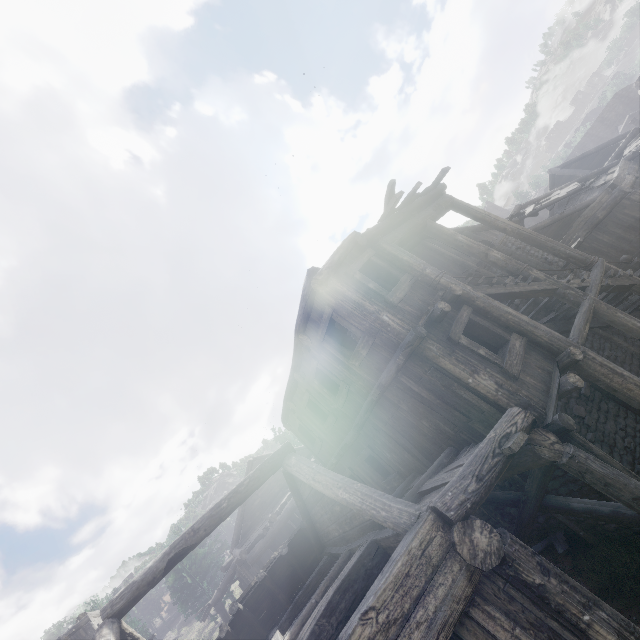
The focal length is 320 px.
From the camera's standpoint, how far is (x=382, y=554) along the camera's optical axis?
5746mm

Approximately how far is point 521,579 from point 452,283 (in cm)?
583

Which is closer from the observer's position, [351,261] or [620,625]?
[620,625]

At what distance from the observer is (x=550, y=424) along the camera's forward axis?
5.63 metres

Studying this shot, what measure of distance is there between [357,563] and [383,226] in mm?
7719

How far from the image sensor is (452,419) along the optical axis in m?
7.23

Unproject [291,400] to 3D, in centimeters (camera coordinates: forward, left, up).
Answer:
(1263, 113, -318)

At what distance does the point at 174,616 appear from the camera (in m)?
78.9

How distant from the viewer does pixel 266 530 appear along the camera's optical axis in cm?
1920

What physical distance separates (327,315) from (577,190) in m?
16.6

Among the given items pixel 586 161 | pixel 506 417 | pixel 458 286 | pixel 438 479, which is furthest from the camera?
pixel 586 161

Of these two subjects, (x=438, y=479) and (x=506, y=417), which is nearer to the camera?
(x=506, y=417)

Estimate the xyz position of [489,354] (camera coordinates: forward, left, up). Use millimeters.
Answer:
(6762, -3582, -729)

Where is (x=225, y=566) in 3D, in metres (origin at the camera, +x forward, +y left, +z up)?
(21.36, 6.31, -16.45)

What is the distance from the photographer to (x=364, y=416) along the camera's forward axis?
936 cm

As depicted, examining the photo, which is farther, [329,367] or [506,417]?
[329,367]

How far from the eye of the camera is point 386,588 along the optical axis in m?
3.72

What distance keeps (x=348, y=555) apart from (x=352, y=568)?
2.15 metres

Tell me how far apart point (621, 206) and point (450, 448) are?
1568 cm

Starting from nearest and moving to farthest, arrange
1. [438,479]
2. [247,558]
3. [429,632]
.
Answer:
[429,632] → [438,479] → [247,558]

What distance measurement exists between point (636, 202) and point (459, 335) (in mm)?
14521

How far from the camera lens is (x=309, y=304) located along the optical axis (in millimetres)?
8398

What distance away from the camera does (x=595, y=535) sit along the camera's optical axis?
8977 millimetres
